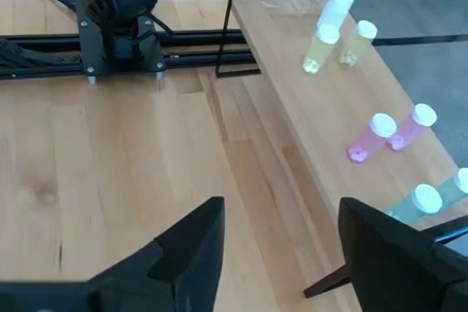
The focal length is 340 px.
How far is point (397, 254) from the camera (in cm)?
7.2
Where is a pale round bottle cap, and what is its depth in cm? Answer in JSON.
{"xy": [383, 126], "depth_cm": 35.1}
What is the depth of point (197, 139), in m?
0.54
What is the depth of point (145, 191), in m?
0.47
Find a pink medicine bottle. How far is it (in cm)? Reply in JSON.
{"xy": [421, 119], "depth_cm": 37.8}
